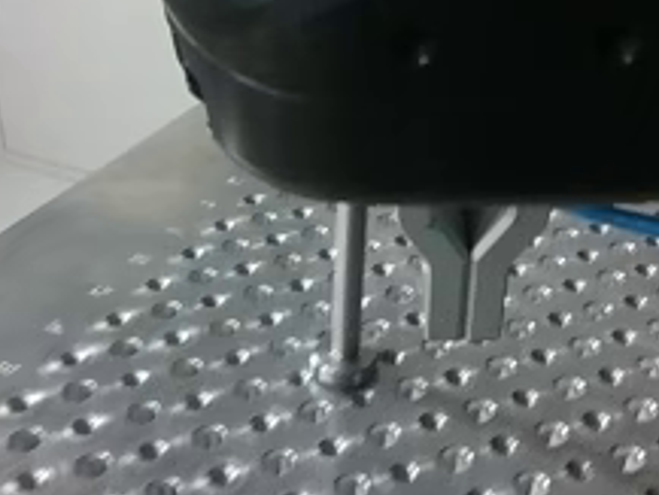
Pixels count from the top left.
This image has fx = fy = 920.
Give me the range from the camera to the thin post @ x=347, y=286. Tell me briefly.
I'd say 244 mm.
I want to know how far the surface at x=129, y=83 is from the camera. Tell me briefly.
1541 mm from the camera.
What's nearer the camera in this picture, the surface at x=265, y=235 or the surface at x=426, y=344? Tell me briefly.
The surface at x=426, y=344 is closest.
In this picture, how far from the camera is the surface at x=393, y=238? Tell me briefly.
Its depth is about 321 mm.
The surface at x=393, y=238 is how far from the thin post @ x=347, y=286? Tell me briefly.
They're about 80 mm apart.
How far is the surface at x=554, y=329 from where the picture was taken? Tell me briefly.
I'd estimate 279 mm.
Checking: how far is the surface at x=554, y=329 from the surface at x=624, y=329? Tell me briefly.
Approximately 22 mm.
